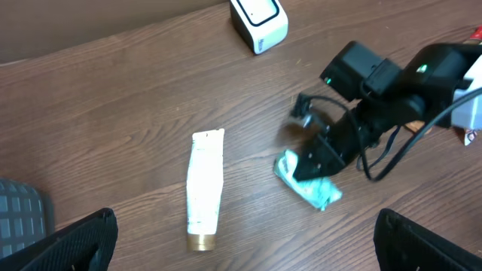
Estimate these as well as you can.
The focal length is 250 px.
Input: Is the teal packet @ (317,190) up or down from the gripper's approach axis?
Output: Move the gripper down.
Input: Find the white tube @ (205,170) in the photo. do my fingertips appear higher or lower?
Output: In the photo, the fingertips appear lower than the white tube @ (205,170).
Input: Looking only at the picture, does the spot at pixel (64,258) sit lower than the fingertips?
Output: Yes.
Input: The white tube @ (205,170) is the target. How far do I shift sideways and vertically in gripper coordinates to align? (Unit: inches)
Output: You'd move 2.6 inches to the left and 7.1 inches down.
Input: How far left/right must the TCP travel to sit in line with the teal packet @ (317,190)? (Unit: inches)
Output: Close to 5.3 inches to the right.
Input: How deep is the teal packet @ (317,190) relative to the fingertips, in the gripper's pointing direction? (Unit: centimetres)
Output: 28.0 centimetres ahead.
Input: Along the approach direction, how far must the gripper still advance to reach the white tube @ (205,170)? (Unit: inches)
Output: Roughly 11.9 inches ahead of the tips.
